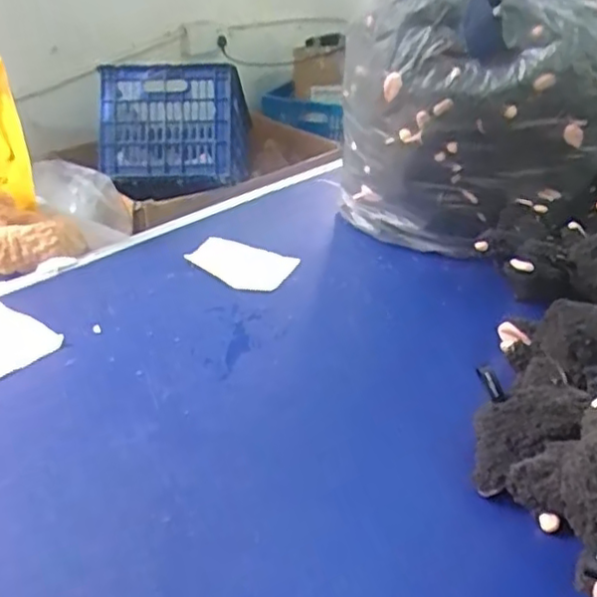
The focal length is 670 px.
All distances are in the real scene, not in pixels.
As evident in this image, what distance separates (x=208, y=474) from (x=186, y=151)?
135.9 cm

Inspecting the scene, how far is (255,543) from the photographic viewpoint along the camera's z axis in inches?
17.34

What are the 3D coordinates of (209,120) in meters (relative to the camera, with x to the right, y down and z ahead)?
(-0.223, -0.446, 1.685)

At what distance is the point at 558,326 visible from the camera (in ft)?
1.93

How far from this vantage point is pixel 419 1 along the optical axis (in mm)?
748

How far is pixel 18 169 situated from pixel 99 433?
1.447ft

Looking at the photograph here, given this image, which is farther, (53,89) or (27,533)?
(53,89)

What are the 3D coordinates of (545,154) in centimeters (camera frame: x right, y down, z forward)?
(27.6, -16.1, 74.2)

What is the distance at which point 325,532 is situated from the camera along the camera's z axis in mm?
444

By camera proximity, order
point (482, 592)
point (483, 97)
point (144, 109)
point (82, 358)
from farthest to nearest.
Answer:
point (144, 109) → point (483, 97) → point (82, 358) → point (482, 592)

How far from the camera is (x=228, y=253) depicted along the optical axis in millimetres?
790

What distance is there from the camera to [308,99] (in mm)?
2334

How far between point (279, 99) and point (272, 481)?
2014 millimetres

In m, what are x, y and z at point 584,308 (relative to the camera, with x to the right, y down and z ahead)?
(0.251, 0.009, 0.584)

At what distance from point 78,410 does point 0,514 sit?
0.352 feet

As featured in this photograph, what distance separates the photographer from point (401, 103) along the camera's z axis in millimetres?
766

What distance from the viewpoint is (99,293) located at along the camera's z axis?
2.343 feet

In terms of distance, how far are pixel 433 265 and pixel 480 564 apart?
17.12 inches

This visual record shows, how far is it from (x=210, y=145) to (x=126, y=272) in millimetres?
1028

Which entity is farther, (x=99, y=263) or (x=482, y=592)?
(x=99, y=263)

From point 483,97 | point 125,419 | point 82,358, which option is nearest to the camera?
point 125,419

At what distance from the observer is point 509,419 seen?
1.637ft
